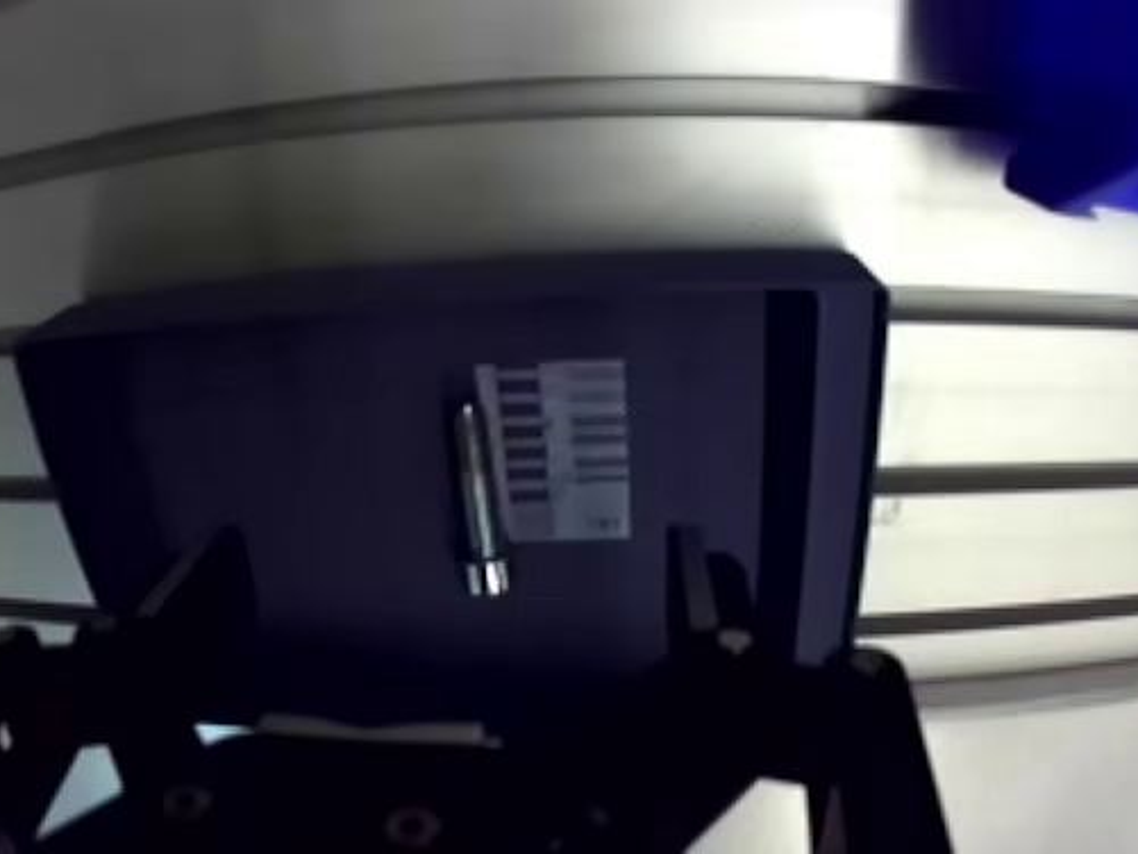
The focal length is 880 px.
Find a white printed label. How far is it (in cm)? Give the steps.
Position in the image: (550, 400)
Edges: (495, 454), (629, 448)
Size in pixels = sqrt((629 - 495)^2 + (454 - 448)^2) = 134 px
True size: about 3.4 cm
Depth = focal length * true size / size in pixels = 880 * 3.4 / 134 = 22.3 cm
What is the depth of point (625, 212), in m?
0.20
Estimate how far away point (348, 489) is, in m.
0.23
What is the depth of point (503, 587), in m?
0.22
